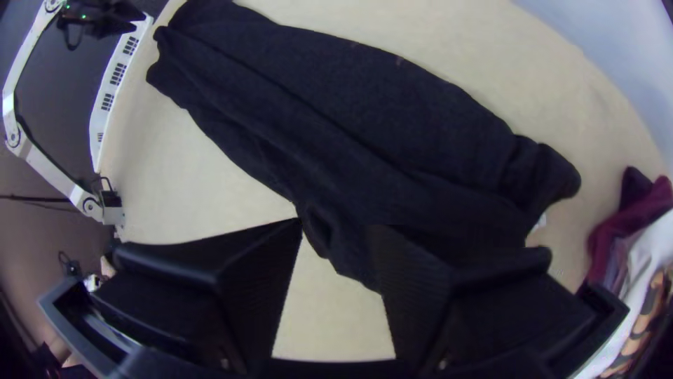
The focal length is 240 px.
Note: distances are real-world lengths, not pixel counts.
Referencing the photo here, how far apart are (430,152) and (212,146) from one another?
25.9cm

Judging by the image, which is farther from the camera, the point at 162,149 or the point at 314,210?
the point at 162,149

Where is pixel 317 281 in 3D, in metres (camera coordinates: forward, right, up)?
(0.222, -0.020, -0.123)

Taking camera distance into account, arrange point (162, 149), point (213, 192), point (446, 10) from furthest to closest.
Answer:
point (162, 149)
point (213, 192)
point (446, 10)

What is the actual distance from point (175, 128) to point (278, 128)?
0.23m

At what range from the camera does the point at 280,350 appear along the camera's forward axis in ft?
0.76

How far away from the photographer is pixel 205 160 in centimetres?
28.9

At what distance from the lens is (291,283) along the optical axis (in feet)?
0.76

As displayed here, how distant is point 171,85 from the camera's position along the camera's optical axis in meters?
0.33

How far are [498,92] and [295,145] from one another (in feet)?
0.64

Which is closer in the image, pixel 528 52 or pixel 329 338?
pixel 528 52

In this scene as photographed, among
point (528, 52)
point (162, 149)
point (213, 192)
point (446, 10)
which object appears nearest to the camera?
point (528, 52)

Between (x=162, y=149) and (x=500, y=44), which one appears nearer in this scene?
(x=500, y=44)

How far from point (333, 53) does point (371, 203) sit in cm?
14.5

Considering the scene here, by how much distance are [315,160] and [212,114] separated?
0.17 m

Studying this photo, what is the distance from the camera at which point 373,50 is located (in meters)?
0.20

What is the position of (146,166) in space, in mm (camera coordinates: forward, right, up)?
(356, -367, -11)

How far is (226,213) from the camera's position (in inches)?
10.55

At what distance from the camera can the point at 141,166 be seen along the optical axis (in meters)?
0.36

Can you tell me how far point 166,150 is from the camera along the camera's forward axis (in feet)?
1.08

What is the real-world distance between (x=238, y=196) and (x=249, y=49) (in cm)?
18.0

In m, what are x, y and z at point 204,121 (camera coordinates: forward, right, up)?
(0.283, -0.177, 0.053)

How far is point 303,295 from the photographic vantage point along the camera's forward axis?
8.87 inches
